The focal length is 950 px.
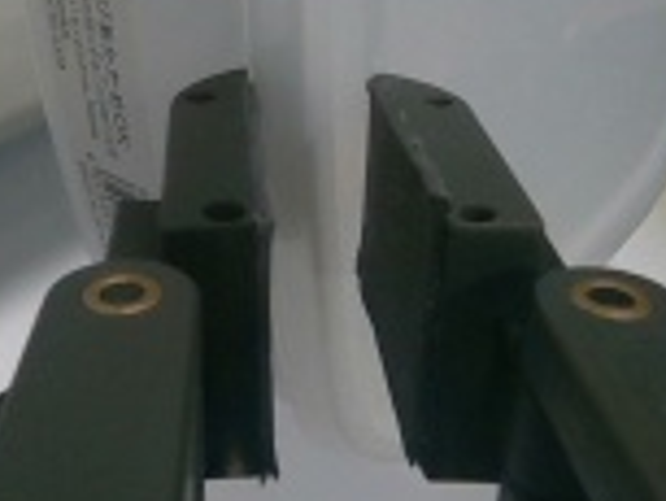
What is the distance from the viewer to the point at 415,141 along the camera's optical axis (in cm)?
9.7

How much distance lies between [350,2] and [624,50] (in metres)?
0.10

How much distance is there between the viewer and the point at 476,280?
84 millimetres

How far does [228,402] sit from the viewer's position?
0.09 meters

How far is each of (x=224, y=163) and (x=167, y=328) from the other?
0.03m

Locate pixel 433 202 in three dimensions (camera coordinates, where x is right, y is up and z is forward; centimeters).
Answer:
(0.9, 0.4, 8.7)

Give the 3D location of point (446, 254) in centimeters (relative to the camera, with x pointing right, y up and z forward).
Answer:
(0.9, 0.0, 8.3)

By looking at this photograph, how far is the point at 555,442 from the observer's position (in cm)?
7.8

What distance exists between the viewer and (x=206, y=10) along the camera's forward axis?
133 mm

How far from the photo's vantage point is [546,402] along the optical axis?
7.4 cm

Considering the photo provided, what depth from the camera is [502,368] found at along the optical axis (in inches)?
3.40

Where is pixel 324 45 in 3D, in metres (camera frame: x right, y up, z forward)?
(-0.001, 0.025, 0.114)

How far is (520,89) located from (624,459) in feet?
0.41

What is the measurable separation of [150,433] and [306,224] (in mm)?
70

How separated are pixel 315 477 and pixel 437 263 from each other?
181 mm

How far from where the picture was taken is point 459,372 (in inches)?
3.44

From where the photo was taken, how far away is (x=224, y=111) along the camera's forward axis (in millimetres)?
103
